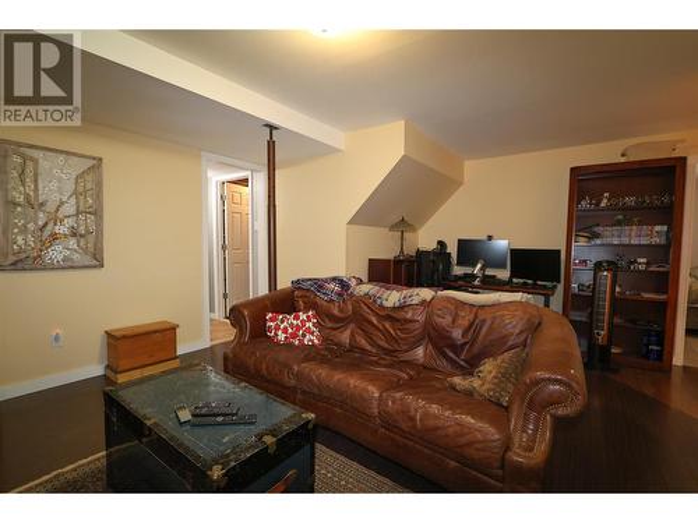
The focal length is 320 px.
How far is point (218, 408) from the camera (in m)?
1.374
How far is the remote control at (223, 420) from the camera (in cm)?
130.6
